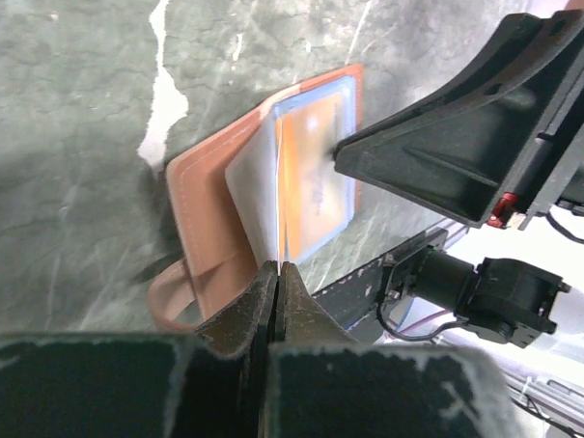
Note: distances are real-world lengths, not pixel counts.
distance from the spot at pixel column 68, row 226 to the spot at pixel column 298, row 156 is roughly 111 mm
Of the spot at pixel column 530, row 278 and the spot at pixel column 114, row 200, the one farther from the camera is the spot at pixel column 530, row 278.
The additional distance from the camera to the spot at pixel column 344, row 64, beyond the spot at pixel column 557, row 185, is 46 mm.
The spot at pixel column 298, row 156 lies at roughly 197 mm from the camera.
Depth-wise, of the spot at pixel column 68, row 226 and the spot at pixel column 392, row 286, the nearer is the spot at pixel column 68, row 226.
